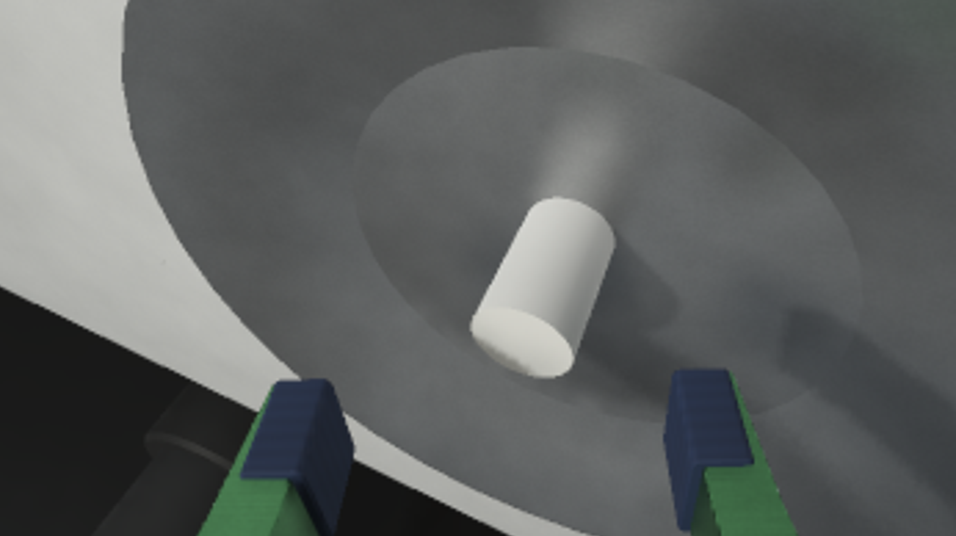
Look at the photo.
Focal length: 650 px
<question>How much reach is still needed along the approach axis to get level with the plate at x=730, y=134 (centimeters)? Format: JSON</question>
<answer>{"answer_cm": 3.5}</answer>
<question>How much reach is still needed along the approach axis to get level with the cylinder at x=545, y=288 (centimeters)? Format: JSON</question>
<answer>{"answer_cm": 2.2}</answer>
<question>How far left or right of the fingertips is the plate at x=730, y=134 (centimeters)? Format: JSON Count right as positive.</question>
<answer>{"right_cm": 4.5}</answer>
